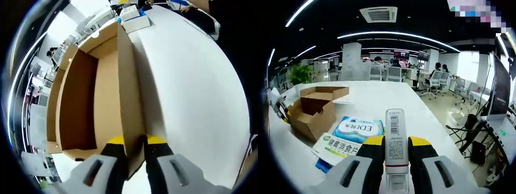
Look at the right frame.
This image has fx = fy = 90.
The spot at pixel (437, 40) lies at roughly 10.1 ft from the camera.
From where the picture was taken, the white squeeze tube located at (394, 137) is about 0.3 ft away.
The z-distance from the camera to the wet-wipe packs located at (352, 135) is 0.6 ft.
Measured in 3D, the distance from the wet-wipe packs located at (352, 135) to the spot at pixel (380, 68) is 8.7 ft.
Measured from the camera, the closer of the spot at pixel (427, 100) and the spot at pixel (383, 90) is the spot at pixel (383, 90).
